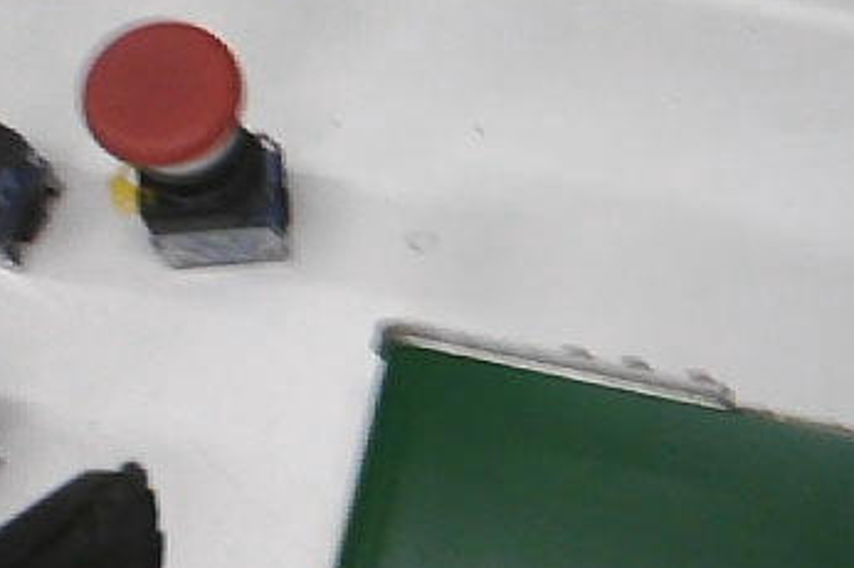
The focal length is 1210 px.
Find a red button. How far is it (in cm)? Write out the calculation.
Position in the image: (161, 92)
Endpoints: (85, 95), (240, 95)
Span in pixels = 240 - 85 = 155 px
Actual span ≈ 3.6 cm
Distance = focal length · actual span / span in pixels = 1210 · 3.6 / 155 = 28.1 cm
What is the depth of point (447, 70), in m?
0.374
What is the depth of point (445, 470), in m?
0.258
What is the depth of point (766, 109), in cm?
37.1
